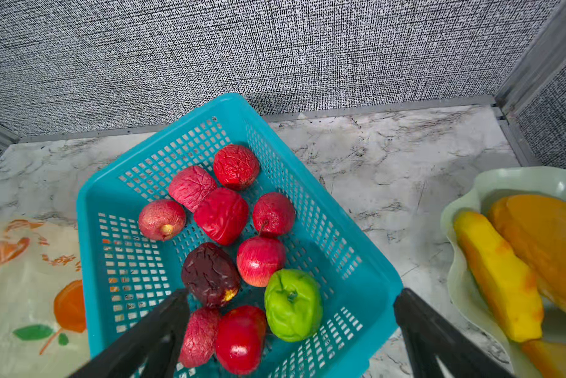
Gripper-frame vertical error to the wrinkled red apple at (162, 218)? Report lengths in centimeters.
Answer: Shift 9.0 centimeters down.
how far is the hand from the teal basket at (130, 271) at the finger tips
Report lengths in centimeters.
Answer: Approximately 27.9 centimeters.
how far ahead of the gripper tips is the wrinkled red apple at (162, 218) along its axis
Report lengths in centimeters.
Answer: Around 19.3 centimeters forward.
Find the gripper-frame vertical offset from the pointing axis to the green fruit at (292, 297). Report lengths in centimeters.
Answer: The up/down move of the end effector in its own frame that lines it up with the green fruit at (292, 297) is 11.4 centimeters down.
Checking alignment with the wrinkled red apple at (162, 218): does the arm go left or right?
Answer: For the wrinkled red apple at (162, 218), it's left.
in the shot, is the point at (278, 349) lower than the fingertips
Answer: Yes.
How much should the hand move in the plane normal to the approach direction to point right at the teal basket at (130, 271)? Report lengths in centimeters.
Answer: The in-plane displacement from the gripper axis to the teal basket at (130, 271) amounts to 21.1 centimeters to the left and 12.5 centimeters down.
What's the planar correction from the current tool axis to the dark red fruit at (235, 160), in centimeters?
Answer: Move 9.4 centimeters to the left and 2.9 centimeters down.
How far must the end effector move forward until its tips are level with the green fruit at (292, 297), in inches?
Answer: 3.6 inches from the fingertips.
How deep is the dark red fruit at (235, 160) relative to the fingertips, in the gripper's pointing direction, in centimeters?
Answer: About 25.2 centimeters along the axis.
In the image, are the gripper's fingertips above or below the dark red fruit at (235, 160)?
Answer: The gripper's fingertips appear below the dark red fruit at (235, 160) in the image.
